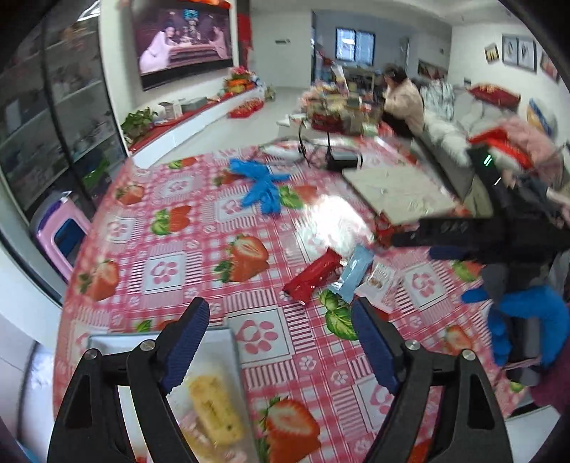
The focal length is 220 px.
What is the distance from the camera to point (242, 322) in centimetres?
24.9

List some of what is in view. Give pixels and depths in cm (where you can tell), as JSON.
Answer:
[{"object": "white tray", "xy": [228, 342]}, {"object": "person", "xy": [403, 100], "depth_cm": 127.8}, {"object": "flat white board", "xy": [399, 192], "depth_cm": 40.9}, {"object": "yellow cake snack", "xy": [214, 410], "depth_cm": 15.6}, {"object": "pink stool", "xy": [61, 235]}]

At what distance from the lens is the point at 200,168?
0.50 meters

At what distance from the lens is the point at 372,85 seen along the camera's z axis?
4137mm

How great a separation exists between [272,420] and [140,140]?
6.559 feet

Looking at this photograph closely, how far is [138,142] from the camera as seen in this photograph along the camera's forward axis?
1.40m

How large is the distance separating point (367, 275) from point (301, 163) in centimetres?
33.4

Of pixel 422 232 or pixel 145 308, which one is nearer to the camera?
pixel 422 232

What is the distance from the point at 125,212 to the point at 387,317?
0.52 m

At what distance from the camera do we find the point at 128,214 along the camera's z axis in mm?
385

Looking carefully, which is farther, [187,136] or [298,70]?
[298,70]

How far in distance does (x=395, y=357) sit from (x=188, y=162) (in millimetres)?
595

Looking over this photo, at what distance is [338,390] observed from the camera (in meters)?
0.19

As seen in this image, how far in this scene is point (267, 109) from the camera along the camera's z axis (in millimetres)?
2735

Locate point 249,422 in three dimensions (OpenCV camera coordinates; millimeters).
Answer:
(-32, 185, 169)

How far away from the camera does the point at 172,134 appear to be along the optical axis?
1.67 m

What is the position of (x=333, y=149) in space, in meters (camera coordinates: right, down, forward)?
(0.148, -0.259, 0.556)

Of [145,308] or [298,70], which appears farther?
[298,70]
